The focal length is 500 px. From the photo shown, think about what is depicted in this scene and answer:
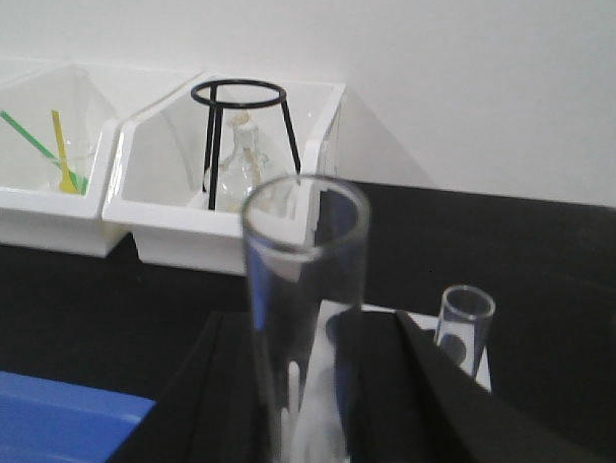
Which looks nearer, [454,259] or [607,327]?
[607,327]

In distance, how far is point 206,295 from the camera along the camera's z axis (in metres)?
0.387

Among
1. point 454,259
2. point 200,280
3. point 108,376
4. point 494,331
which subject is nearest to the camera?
point 108,376

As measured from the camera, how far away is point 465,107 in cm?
52.0

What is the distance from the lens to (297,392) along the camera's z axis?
0.291ft

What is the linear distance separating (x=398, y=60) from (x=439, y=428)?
0.484m

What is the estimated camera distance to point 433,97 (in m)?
0.520

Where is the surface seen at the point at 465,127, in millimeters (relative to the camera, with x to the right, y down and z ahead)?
(166, -110, 530)

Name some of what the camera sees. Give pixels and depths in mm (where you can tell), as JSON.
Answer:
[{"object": "black ring stand", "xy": [212, 151]}, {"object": "glass flask", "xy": [236, 171]}, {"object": "test tube", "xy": [304, 282], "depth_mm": 76}]

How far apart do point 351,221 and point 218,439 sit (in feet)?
0.126

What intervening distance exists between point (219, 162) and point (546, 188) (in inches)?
14.03

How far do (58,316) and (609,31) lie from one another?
52.9 cm

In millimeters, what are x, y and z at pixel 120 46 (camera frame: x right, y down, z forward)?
(-206, -204, 548)

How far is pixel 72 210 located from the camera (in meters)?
0.378

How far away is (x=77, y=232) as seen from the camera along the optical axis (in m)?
0.410

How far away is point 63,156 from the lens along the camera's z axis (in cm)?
44.3

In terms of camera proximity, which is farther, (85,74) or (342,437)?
(85,74)

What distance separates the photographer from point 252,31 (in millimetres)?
517
